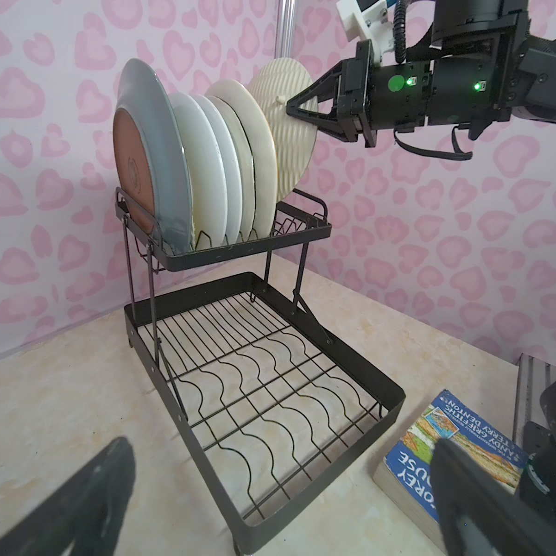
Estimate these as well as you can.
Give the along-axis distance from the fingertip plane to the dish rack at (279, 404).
Approx. 28.1 cm.
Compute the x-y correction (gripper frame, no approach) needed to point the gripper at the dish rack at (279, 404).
0.6 cm to the right / 28.5 cm down.
